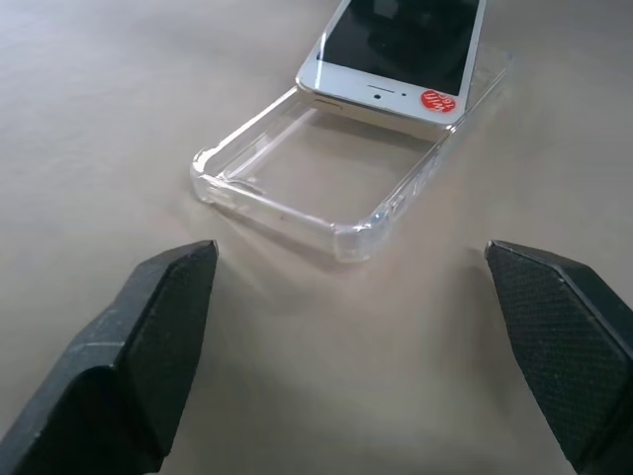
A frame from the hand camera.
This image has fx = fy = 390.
> Please tell me the depth of point 175,100 as seen from the camera. Answer in millimetres. Use a full sentence.
In this image, the depth of point 175,100 is roughly 143 millimeters.
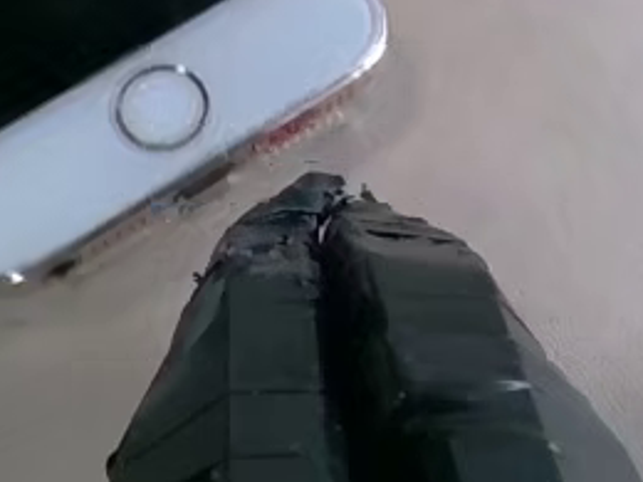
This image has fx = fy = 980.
> Please tell me the depth of point 48,92 as seen from the camera. Answer in millimetres. Use a full sentence.
In this image, the depth of point 48,92 is roughly 114 millimeters.
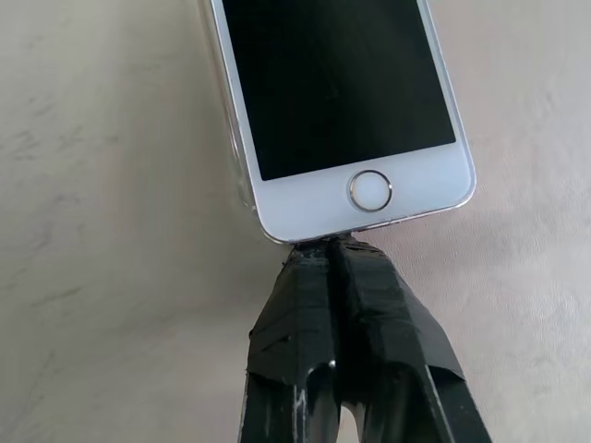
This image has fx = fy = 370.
> Please tell me the depth of point 225,269 as seen from the camera. Answer in millimetres. Use a full sentence.
In this image, the depth of point 225,269 is roughly 100 millimeters.
